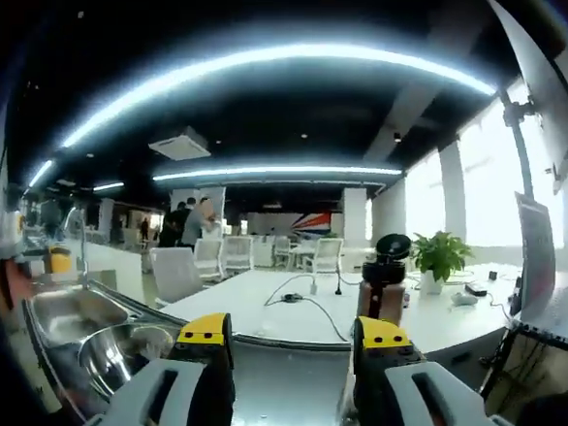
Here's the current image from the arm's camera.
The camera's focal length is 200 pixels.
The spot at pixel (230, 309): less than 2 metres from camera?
Yep

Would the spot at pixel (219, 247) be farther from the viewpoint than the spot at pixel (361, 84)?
Yep

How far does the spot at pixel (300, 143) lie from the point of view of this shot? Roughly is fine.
About 3.8 metres

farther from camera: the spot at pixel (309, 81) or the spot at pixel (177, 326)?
The spot at pixel (309, 81)

